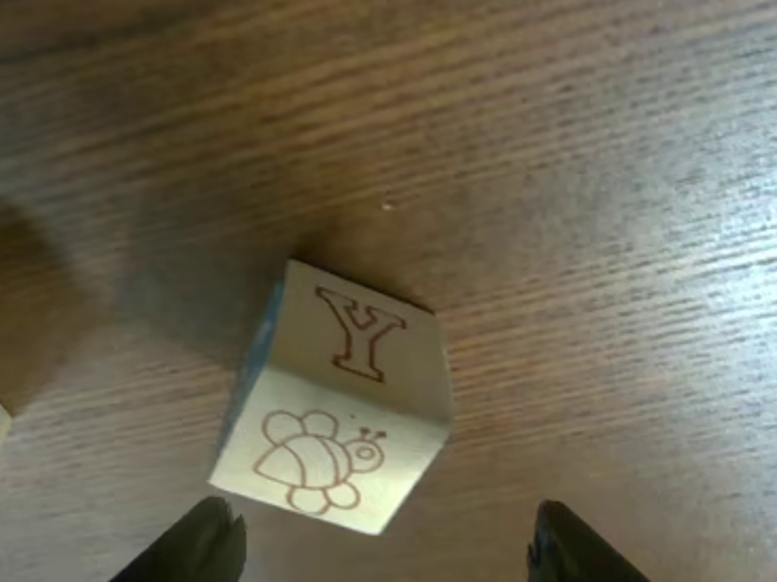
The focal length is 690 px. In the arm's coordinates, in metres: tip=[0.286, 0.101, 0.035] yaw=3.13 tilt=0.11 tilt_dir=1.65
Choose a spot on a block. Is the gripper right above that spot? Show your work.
Block: at (334, 402)
Where the gripper would land: (378, 452)
Offset right in the image: about -0.007 m
Offset up in the image: about 0.009 m
Image right, in the arm's axes = (cos(yaw), sin(yaw)) = (cos(3.13), sin(3.13)) = (-1.000, 0.012)
Image up, in the arm's axes = (-sin(yaw), cos(yaw)) = (-0.012, -1.000)
Move = offset right * image right + offset up * image up = -0.007 * (-1.000, 0.012) + 0.009 * (-0.012, -1.000) = (0.007, -0.009) m
New position = tip + move = (0.286, 0.101) + (0.007, -0.009) = (0.293, 0.092) m
Distance to move = sqrt(0.007^2 + (-0.009)^2) = 0.011 m
Lined up (within 0.02 m)? 0.011 < 0.02, so yes
